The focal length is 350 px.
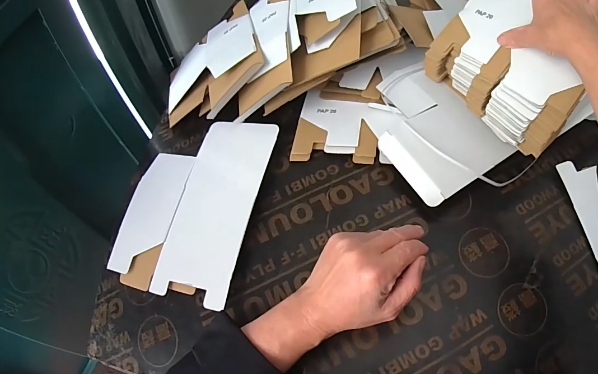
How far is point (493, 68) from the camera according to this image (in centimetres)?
33.7

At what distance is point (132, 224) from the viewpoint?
43.1 centimetres

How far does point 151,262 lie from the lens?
1.309 feet

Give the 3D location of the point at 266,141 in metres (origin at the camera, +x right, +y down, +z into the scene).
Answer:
(-0.045, -0.060, 0.459)

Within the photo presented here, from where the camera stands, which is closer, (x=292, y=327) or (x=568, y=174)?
(x=292, y=327)

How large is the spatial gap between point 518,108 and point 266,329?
1.137 ft

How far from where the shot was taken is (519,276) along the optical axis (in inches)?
12.69

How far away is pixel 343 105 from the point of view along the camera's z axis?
18.84 inches

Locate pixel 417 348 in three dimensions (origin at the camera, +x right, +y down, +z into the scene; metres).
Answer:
(0.115, 0.166, 0.309)

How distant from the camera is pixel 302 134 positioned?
469mm

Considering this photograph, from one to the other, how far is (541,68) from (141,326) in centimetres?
56.0

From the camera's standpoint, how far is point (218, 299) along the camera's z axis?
1.162 feet

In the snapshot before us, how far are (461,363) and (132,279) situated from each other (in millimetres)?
401

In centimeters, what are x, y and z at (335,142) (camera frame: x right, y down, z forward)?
(4.7, -5.7, 44.8)

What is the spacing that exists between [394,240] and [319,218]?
13.8 centimetres

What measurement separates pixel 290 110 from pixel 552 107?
1.159ft

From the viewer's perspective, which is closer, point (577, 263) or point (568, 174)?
point (577, 263)

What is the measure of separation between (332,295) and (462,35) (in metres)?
0.35

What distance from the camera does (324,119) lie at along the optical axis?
47.3 centimetres

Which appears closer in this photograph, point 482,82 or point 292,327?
point 292,327

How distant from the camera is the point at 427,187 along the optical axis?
0.37 meters
